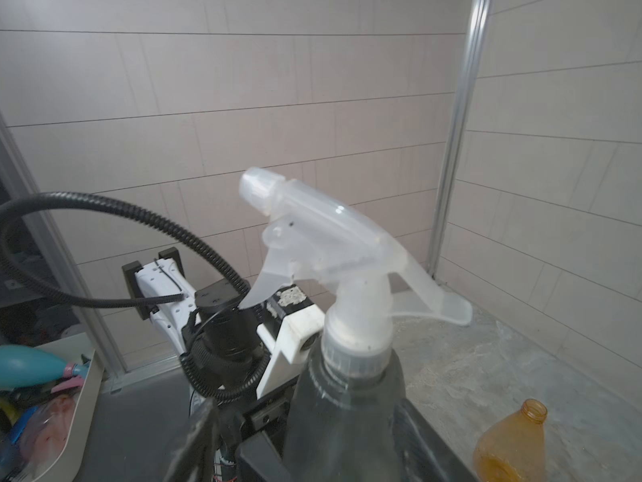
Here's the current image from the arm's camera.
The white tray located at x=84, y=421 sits 51.2 centimetres from the camera.
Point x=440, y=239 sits 95.6 centimetres from the camera.
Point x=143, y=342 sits 65.4 centimetres from the camera.
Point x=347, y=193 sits 76.5 centimetres from the camera.
